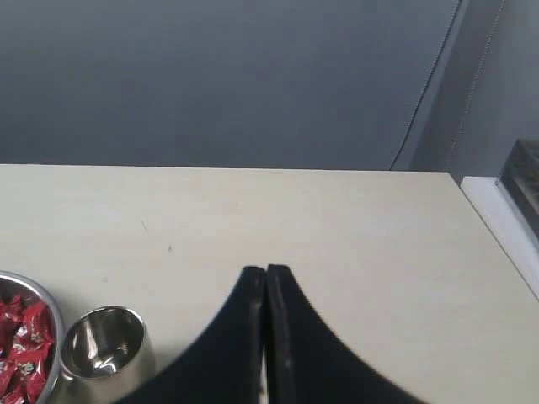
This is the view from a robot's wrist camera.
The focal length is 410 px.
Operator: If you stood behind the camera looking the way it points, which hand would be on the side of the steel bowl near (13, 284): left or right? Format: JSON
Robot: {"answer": "left"}
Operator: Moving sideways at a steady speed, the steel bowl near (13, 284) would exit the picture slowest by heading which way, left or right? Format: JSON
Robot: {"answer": "right"}
